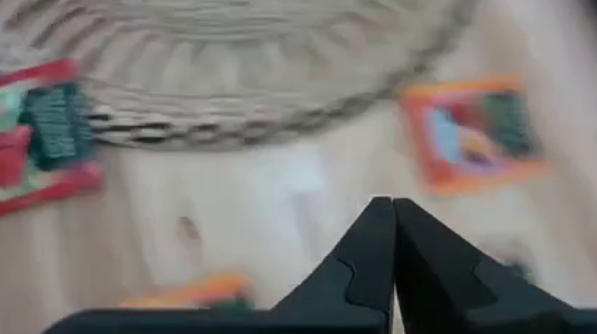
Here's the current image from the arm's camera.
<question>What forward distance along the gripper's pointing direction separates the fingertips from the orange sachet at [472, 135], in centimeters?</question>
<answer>16 cm</answer>
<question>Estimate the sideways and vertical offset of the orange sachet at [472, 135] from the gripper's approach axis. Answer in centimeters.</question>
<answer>6 cm right, 4 cm down</answer>
